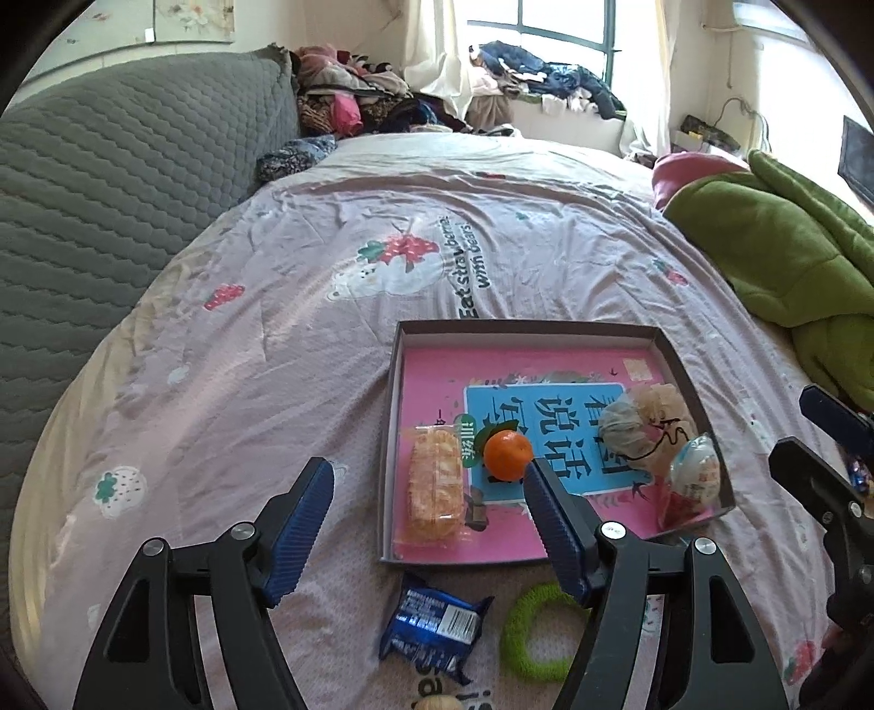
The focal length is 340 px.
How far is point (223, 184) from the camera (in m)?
0.723
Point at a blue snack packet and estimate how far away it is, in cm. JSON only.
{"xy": [432, 623], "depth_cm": 16.9}
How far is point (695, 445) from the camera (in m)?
0.197
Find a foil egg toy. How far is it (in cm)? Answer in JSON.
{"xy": [694, 481], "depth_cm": 18.7}
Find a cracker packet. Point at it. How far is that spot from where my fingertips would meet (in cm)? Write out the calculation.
Where the fingertips would meet: at (431, 462), depth ≈ 13.1 cm
Cracker packet: at (436, 486), depth ≈ 22.6 cm
Ahead = object depth - fingertip depth = 22.6 - 13.1 = 9.5 cm
Right of the fingertips ≈ 0.3 cm
Down from the fingertips ≈ 4.3 cm
Straight-line distance = √(ahead² + right² + down²) = √(9.5² + 0.3² + 4.3²) = 10.4 cm
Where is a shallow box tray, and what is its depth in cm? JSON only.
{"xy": [527, 326], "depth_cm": 33.6}
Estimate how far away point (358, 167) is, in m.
0.843
